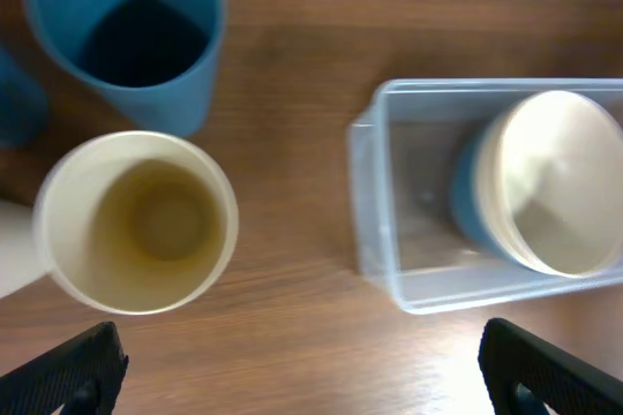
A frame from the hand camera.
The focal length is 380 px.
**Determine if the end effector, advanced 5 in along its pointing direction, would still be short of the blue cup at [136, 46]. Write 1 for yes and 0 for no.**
1

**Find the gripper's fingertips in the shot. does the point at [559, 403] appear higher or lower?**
lower

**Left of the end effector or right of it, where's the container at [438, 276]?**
right

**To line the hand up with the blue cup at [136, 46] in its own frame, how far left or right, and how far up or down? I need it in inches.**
5.2 in to the left / 2.3 in up

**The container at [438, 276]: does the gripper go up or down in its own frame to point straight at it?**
down

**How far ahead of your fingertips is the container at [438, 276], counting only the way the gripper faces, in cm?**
25.7 cm

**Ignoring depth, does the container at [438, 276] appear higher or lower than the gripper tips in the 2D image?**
higher

